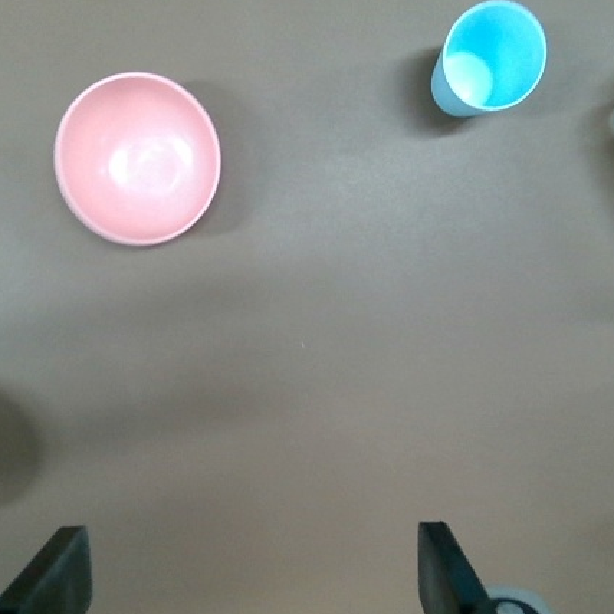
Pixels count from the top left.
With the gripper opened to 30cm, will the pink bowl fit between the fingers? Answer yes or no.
Yes.
